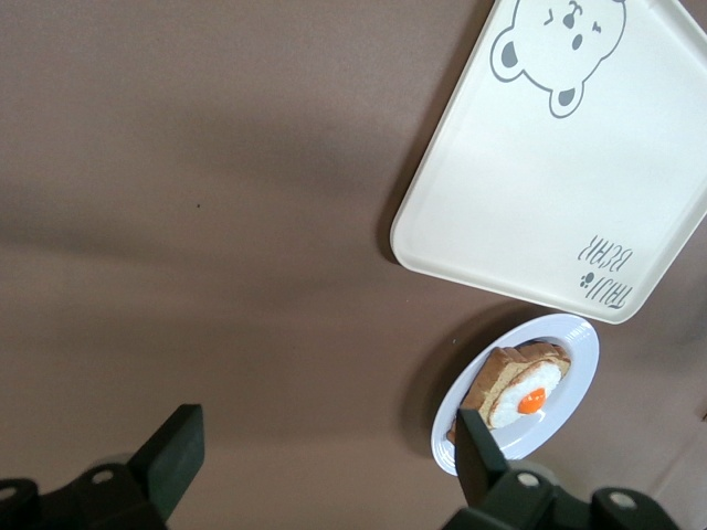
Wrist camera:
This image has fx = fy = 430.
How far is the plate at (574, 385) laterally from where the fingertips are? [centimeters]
right: 26.3
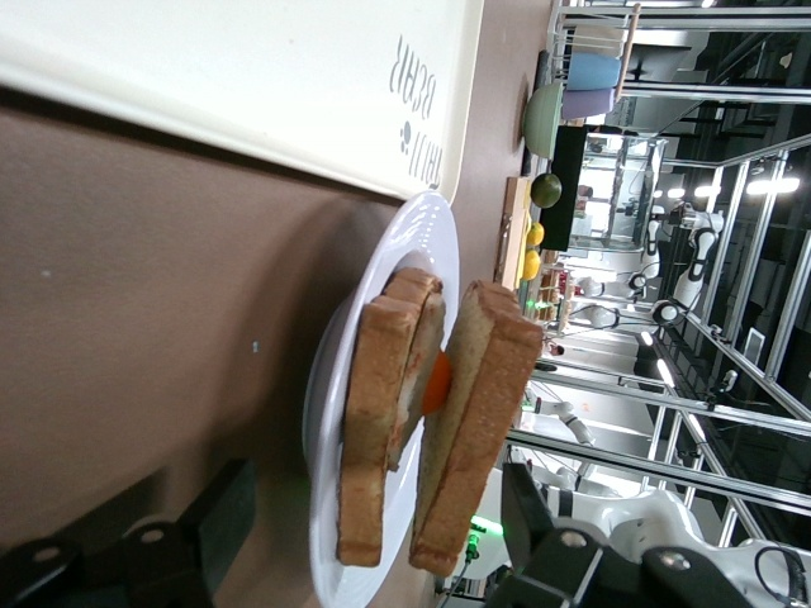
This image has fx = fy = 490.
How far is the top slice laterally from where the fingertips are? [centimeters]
right: 3.7
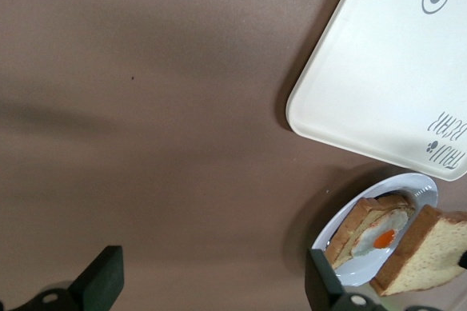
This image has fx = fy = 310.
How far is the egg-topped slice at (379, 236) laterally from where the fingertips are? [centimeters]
right: 19.7
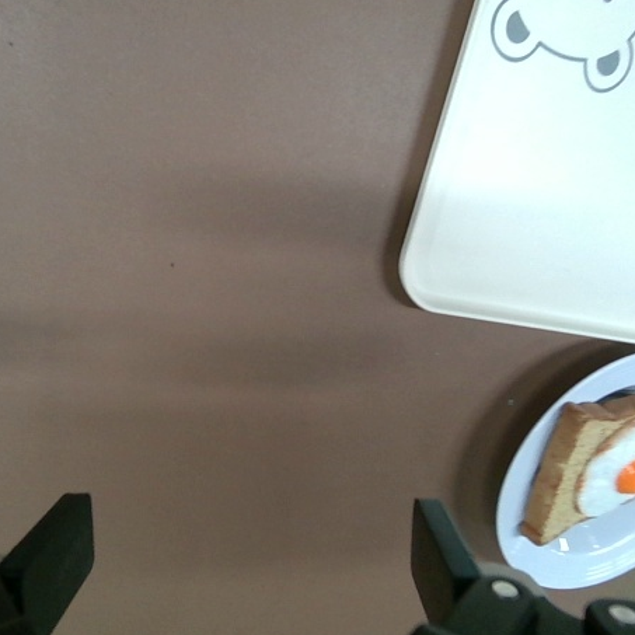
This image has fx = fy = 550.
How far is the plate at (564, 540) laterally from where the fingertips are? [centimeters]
right: 23.8
